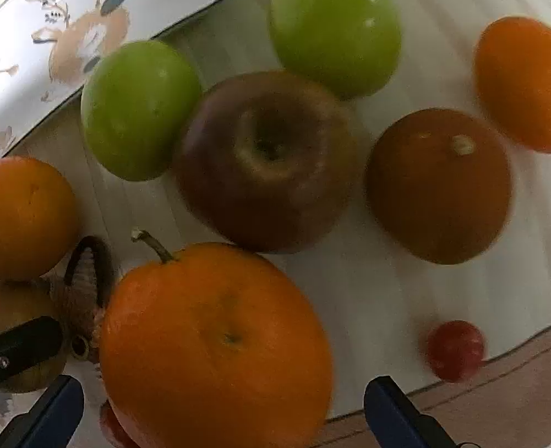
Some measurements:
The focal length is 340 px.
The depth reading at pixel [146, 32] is 15.4 cm.
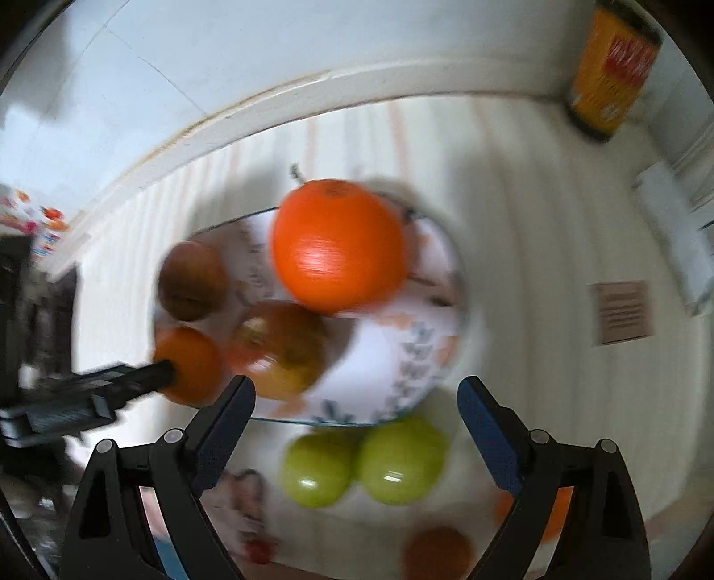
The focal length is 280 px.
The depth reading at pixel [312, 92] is 20.7 cm.
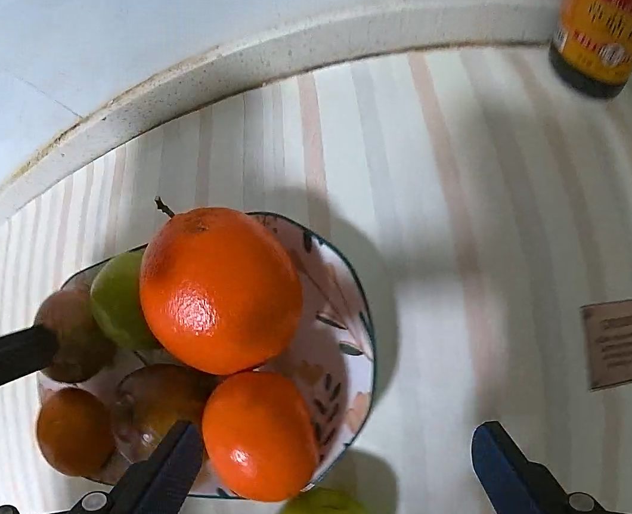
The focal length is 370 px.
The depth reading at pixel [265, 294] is 15.3 cm.
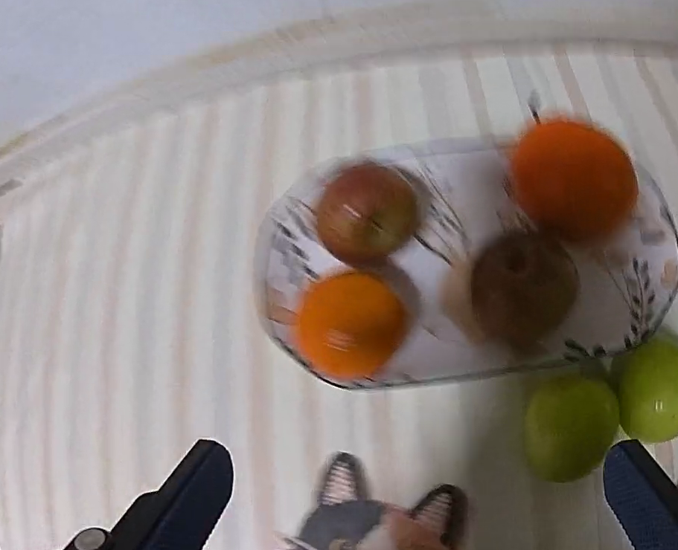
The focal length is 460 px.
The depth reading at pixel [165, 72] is 38.1 cm.
